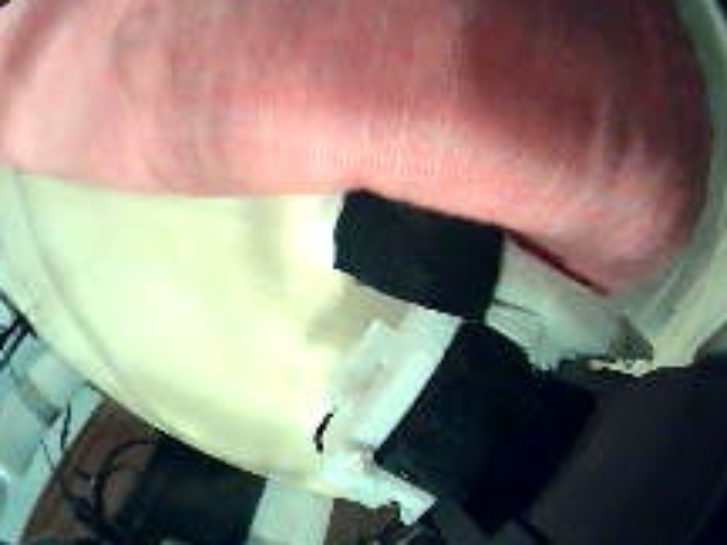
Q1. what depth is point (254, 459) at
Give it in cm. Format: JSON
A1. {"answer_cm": 18.8}

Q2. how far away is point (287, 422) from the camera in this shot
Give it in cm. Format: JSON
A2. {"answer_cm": 11.6}

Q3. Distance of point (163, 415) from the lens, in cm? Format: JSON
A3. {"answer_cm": 17.9}

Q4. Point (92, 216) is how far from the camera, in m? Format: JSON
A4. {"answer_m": 0.058}

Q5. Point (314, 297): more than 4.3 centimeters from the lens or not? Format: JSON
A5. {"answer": true}

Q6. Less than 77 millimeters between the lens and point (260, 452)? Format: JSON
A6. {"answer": false}

